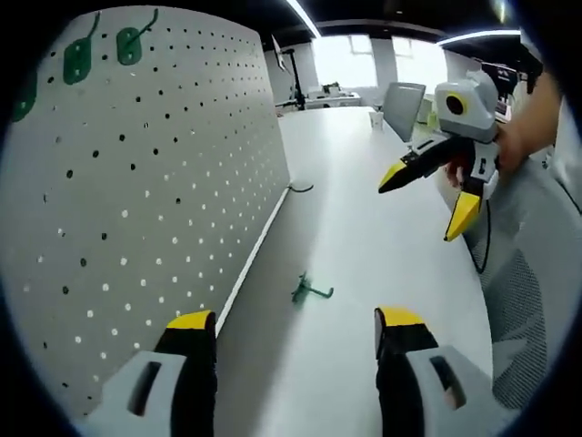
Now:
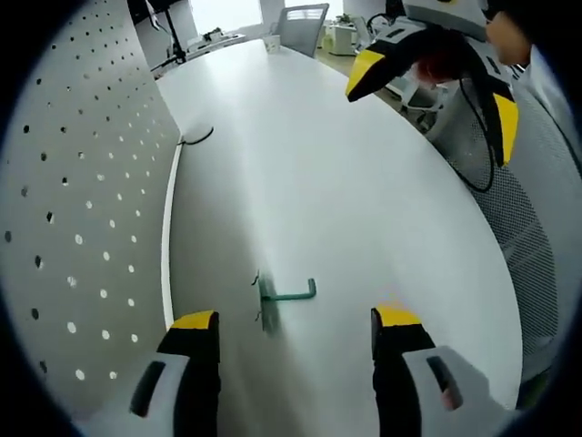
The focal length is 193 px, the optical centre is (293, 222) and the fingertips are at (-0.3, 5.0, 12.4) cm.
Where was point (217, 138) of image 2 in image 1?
[315, 194]
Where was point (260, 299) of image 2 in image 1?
[298, 285]
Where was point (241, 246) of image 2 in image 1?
[302, 255]
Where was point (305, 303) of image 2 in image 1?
[322, 298]
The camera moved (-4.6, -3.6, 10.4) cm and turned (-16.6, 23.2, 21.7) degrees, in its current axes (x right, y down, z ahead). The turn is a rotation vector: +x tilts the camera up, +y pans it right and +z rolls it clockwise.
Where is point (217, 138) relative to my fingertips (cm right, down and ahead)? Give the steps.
Match in image 1: (315, 194)
Lens distortion: too large to triangulate
Depth ≈ 24.5 cm
Right of the camera ≈ -11.0 cm
Down from the camera ≈ -12.1 cm
From the fingertips = (right, down, depth) − fingertips = (-11.0, -12.1, 24.5) − (-0.3, 5.0, 12.4) = (-10.7, -17.1, 12.1) cm
Between the fingers? no
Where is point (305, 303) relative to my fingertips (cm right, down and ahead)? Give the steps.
Match in image 1: (322, 298)
Lens distortion: small
With the camera's turn undone = (322, 298) rotated by (16.6, -23.2, -21.7) degrees = (259, 239)
Parallax in y = 239 − 303 = -64 px
Pixels from centre = 239 − 222 = 17 px
Depth = (focal length × move down − pixels from centre × move ahead) ÷ parallax = (193 × (-3.6) − 17 × 10.4) ÷ (-64) = (-694.8 − 176.8) ÷ (-64) = -871.6 ÷ (-64) = 13.6 cm
Right of the camera ≈ 0.9 cm
Down from the camera ≈ 6.1 cm
From the fingertips = (right, down, depth) − fingertips = (0.9, 6.1, 13.6) − (-0.3, 5.0, 12.4) = (1.2, 1.1, 1.2) cm
Between the fingers? maybe
